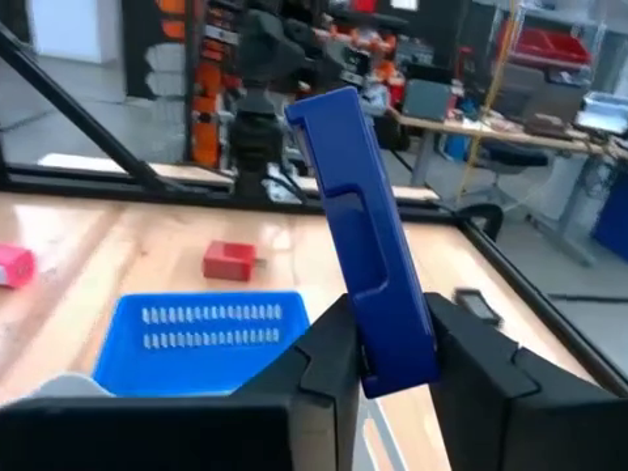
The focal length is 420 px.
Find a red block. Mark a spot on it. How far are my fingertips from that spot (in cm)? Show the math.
Where the fingertips would meet: pixel (389, 310), depth ≈ 10.9 cm
Red block: pixel (229, 257), depth ≈ 47.7 cm
Forward = object depth - fingertip depth = 47.7 - 10.9 = 36.8 cm
Right of the fingertips ≈ -14.5 cm
Down from the fingertips ≈ 0.2 cm
Straight-line distance = √(forward² + right² + down²) = √(36.8² + (-14.5)² + 0.2²) = 39.6 cm
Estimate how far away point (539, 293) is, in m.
0.537
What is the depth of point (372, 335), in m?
0.085
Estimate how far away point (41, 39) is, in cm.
432.6
